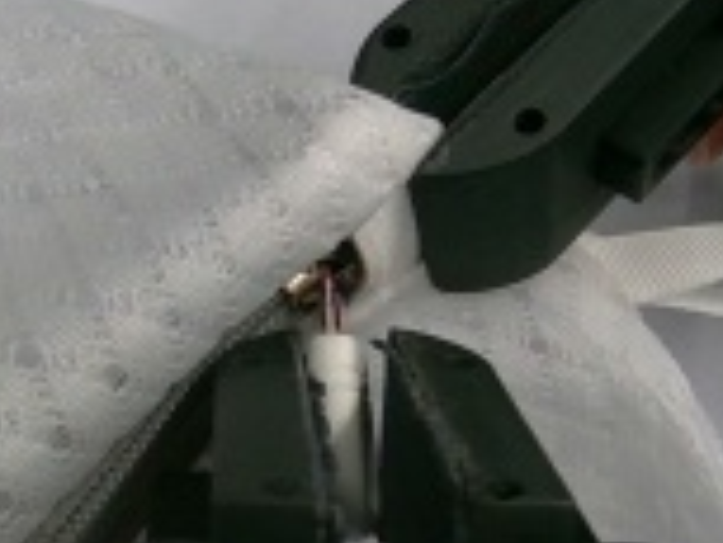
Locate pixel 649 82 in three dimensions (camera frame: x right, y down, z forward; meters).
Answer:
(0.032, -0.021, 0.123)

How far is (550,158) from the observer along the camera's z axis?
0.379 ft

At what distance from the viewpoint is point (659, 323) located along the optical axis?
21.8 cm

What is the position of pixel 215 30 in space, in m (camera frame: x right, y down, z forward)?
(-0.036, -0.057, 0.248)

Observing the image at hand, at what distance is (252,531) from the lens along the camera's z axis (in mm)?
74

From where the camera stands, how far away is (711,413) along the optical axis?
0.673 feet

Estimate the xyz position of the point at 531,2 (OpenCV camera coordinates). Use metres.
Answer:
(0.020, -0.033, 0.131)

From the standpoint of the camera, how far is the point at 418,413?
0.286 feet

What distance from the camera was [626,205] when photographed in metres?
0.244

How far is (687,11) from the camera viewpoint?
0.396 feet

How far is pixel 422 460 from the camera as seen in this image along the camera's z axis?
0.274 ft

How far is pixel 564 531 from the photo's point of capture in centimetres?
7.3
